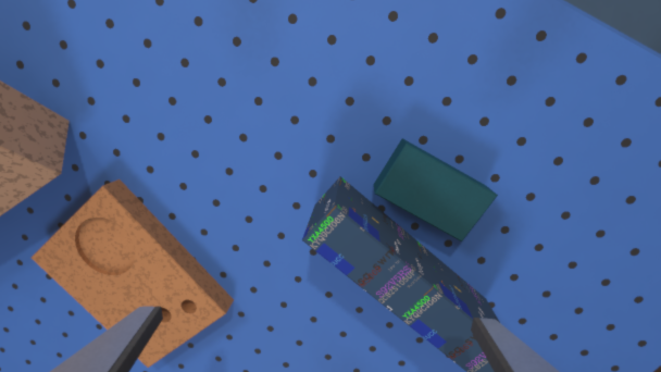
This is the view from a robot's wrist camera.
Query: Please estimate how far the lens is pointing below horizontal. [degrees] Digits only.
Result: 74
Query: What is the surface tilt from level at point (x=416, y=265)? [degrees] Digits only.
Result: 89
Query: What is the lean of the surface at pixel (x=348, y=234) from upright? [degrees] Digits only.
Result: 90
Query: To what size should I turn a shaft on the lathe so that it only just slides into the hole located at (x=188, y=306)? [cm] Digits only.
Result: 0.9
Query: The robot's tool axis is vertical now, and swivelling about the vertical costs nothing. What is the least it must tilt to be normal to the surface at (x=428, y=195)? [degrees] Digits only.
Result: 0
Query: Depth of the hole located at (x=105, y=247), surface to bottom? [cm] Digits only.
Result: 0.3
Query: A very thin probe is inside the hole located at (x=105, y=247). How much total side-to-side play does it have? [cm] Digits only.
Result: 3.5
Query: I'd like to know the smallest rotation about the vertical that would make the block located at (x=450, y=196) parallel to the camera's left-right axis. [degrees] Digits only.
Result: 29
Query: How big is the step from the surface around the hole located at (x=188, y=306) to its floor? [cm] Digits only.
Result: 0.6
